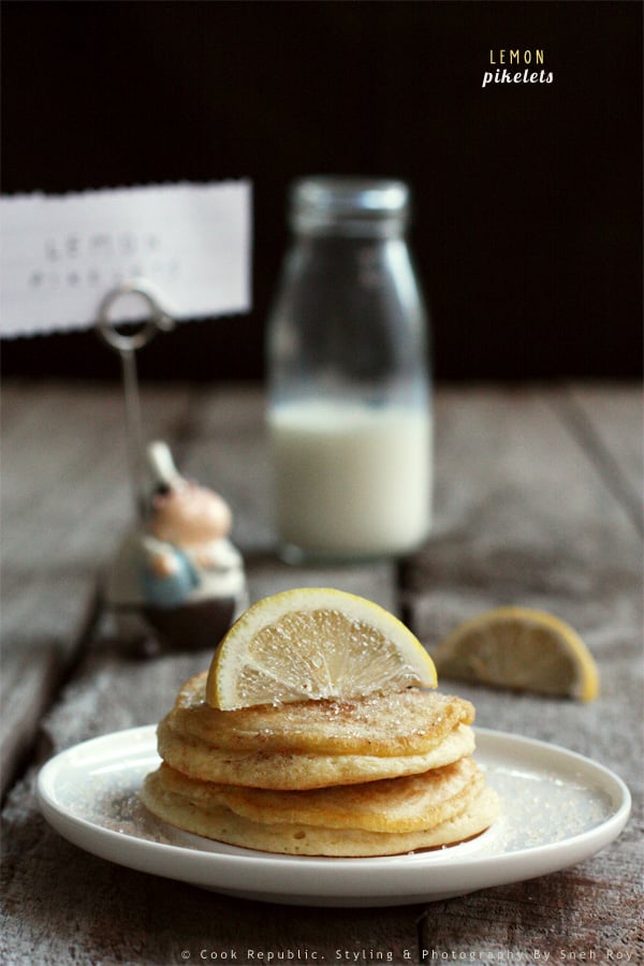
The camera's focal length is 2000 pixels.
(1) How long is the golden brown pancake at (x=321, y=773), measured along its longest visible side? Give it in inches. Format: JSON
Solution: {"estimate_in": 3.2}
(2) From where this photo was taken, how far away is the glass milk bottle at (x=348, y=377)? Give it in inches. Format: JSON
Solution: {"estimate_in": 34.0}
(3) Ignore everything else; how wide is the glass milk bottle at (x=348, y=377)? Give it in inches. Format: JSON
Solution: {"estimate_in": 2.6}
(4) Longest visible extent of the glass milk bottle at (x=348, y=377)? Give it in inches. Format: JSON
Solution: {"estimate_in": 6.4}
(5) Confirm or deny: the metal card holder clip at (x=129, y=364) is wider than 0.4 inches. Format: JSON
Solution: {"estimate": true}
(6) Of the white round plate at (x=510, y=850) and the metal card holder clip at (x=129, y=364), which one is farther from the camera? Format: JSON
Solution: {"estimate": "metal card holder clip"}
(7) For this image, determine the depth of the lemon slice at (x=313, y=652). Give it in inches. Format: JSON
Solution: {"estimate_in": 19.8}
